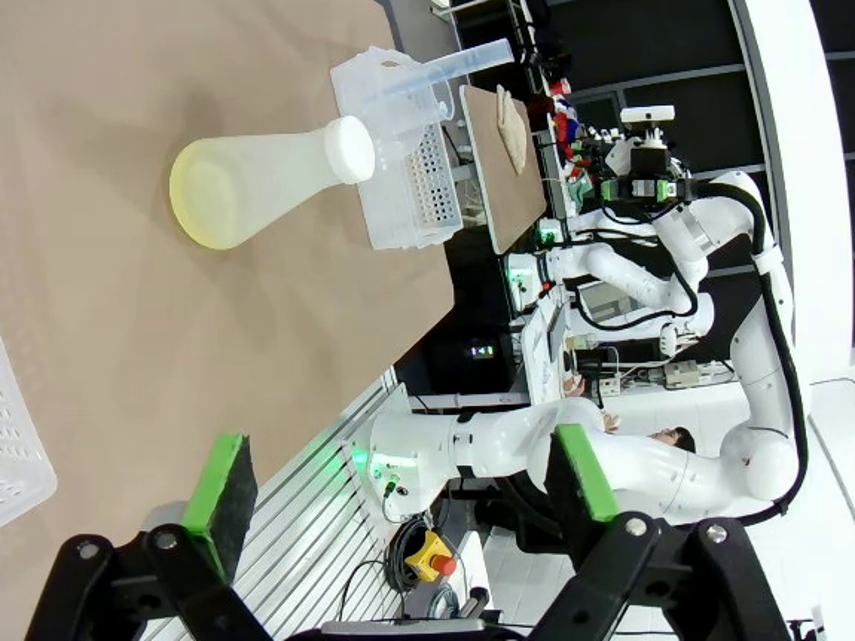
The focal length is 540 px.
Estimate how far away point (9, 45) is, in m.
0.289
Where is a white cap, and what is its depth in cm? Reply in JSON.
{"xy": [350, 149], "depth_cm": 39.0}
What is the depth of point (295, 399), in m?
0.562
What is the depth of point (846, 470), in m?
2.751
